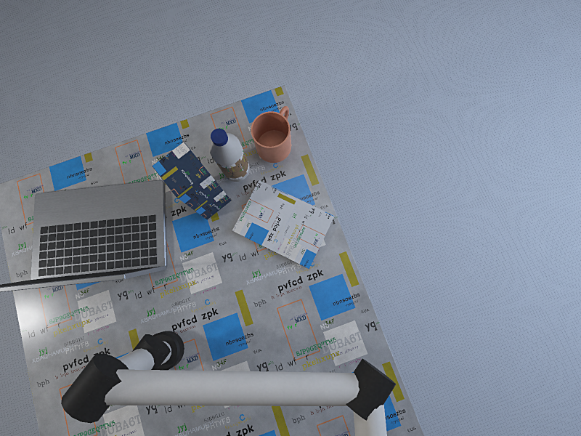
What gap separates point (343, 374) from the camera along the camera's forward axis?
0.51 m

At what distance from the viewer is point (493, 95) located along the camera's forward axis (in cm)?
150.2

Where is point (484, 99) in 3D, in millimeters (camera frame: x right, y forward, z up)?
(827, 1500, 506)

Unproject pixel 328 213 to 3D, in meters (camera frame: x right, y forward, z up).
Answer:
(0.085, 0.785, 0.011)

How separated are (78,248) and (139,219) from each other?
14.7cm

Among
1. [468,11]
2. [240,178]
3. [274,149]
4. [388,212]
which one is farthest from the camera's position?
[468,11]

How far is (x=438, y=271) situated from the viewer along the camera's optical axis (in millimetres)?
1363

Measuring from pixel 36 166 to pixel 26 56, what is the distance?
55.1 centimetres

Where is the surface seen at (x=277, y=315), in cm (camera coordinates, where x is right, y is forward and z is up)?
(-2.9, 75.3, -20.7)

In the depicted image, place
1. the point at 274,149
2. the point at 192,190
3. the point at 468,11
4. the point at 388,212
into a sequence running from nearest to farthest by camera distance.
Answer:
1. the point at 192,190
2. the point at 274,149
3. the point at 388,212
4. the point at 468,11

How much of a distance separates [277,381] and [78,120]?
1.54m

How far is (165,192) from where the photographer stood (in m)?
0.82

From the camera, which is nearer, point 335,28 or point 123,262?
point 123,262

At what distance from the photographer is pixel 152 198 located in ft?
2.63

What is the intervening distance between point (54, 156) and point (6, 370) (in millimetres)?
867

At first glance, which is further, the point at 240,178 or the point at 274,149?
the point at 240,178

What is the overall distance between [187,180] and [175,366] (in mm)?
403

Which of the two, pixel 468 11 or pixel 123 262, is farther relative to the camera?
pixel 468 11

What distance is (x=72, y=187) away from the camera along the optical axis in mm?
827

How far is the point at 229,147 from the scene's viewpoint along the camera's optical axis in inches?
26.52

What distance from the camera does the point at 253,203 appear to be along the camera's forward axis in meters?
0.80

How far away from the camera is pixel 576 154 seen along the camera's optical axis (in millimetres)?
1438

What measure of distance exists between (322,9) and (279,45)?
267 mm
